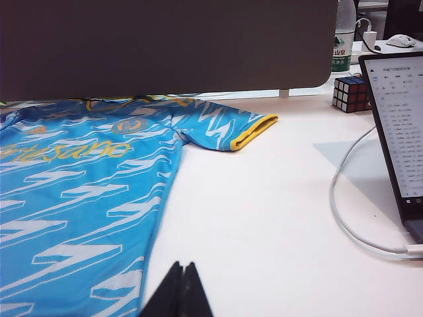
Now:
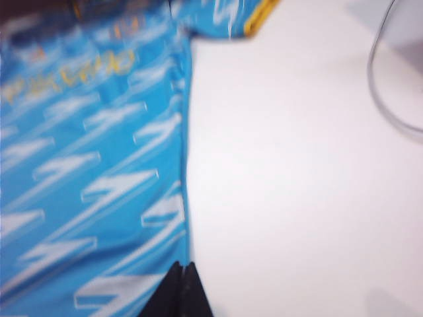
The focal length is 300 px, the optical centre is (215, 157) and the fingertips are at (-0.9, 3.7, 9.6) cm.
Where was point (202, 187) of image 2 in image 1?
[165, 267]
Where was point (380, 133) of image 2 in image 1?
[337, 241]
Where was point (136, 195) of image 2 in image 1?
[92, 265]
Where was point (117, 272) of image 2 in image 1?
out of view
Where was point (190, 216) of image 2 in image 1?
[144, 294]
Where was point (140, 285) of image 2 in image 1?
out of view
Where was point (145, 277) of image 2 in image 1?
out of view
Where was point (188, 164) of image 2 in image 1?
[155, 243]
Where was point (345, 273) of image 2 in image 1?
out of view
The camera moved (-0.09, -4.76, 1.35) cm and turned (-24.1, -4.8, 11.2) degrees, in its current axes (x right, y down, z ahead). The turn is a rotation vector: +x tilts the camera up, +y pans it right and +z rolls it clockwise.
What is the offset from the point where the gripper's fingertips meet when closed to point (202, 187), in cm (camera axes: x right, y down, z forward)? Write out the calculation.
In image 1: (165, 267)
Lens distortion: small
With the camera's turn undone = (165, 267) rotated by (24.1, 4.8, -11.2) degrees = (202, 141)
Disparity in y = 141 - 187 = -46 px
Pixels from centre = 141 - 157 = -16 px
Depth = (focal length * move down - pixels from centre * move ahead) / disparity = (300 * (-4.76) - (-16) * 1.35) / (-46) = (-1428 - (-21.6)) / (-46) = -1406.4 / (-46) = 30.6 cm
Right of the camera = (x - centre x) * depth / focal length = (202 - 215) * 30.6 / 300 = -1.3 cm
Down from the camera = (y - centre y) * depth / focal length = (187 - 157) * 30.6 / 300 = 3.1 cm
Offset = (right, down, depth) - fingertips = (-1.3, 3.1, 30.6) - (-0.9, 3.7, 9.6) = (-0.4, -0.6, 21.0) cm
If I closed now, would that point be between the fingertips? no
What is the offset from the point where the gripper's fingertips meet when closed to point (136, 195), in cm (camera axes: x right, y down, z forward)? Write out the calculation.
In image 1: (92, 265)
Lens distortion: small
With the camera's turn undone = (92, 265) rotated by (24.1, 4.8, -11.2) degrees = (137, 151)
Disparity in y = 151 - 195 = -44 px
Pixels from centre = 151 - 157 = -6 px
Depth = (focal length * move down - pixels from centre * move ahead) / disparity = (300 * (-4.76) - (-6) * 1.35) / (-44) = (-1428 - (-8.1)) / (-44) = -1419.9 / (-44) = 32.3 cm
Right of the camera = (x - centre x) * depth / focal length = (136 - 215) * 32.3 / 300 = -8.5 cm
Down from the camera = (y - centre y) * depth / focal length = (195 - 157) * 32.3 / 300 = 4.1 cm
Offset = (right, down, depth) - fingertips = (-8.5, 4.1, 32.3) - (-0.9, 3.7, 9.6) = (-7.6, 0.4, 22.7) cm
If I closed now, would that point be between the fingertips? no
